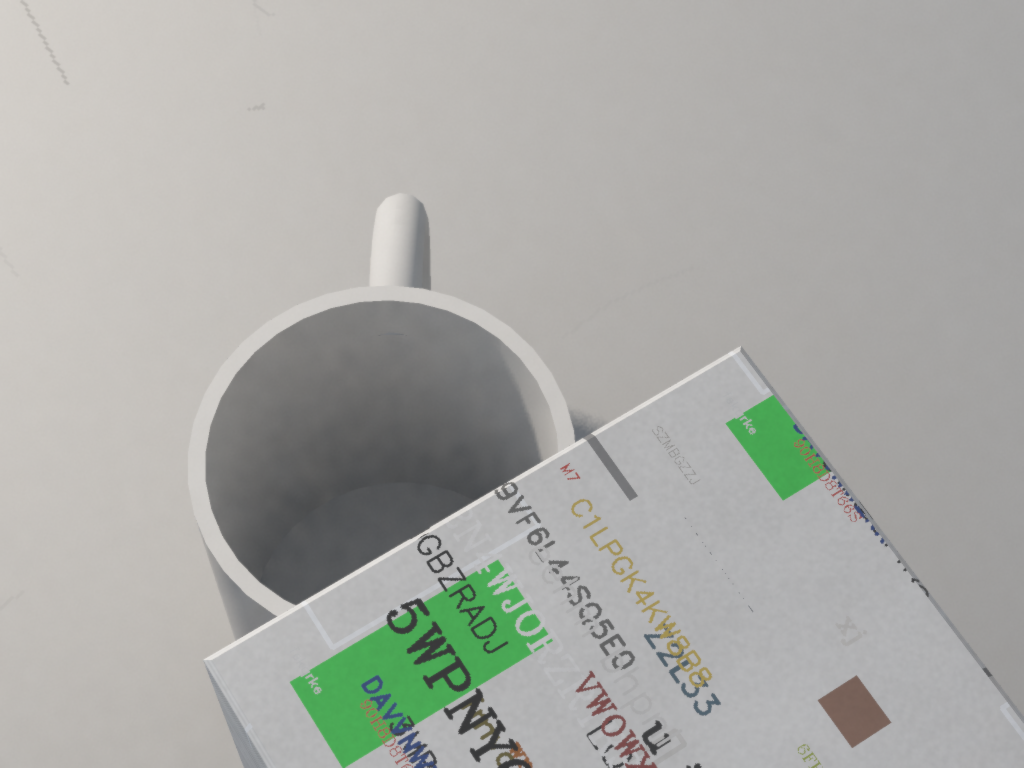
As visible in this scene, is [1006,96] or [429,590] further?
[1006,96]

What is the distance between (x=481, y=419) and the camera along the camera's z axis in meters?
0.411

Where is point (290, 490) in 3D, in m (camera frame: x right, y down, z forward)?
(-0.045, 0.022, 0.432)

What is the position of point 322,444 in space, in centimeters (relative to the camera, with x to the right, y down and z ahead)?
(-3.8, 1.2, 42.5)

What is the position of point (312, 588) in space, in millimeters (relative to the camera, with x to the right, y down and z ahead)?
(-41, 43, 442)

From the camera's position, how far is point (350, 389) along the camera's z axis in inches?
16.08

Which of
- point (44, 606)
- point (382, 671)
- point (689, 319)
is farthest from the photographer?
point (689, 319)

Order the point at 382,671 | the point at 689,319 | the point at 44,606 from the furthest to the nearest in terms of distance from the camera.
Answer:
the point at 689,319 → the point at 44,606 → the point at 382,671

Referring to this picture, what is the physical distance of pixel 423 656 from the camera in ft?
0.762

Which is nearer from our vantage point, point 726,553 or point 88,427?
point 726,553

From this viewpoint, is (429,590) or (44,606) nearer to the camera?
(429,590)

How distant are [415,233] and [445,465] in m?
0.062

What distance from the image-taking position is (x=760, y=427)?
0.245m

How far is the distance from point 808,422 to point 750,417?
0.730 ft

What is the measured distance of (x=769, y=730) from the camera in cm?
22.9

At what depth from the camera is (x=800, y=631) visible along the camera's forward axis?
0.234m

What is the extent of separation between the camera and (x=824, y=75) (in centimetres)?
50.4

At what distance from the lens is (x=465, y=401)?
0.408 metres

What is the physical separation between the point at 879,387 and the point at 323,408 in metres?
0.131

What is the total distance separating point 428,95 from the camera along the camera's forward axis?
1.640 ft

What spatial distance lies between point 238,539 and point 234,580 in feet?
0.185
